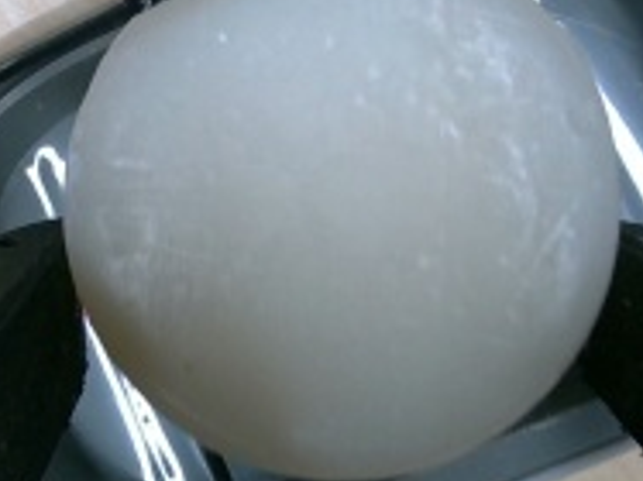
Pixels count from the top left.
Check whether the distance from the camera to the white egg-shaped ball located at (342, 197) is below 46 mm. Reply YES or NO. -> NO
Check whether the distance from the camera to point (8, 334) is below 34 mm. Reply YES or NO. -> NO
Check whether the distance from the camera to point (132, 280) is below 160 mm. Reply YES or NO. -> YES
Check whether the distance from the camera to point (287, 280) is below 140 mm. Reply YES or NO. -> YES
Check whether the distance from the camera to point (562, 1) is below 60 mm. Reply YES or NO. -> NO
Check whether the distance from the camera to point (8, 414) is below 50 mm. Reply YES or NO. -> NO
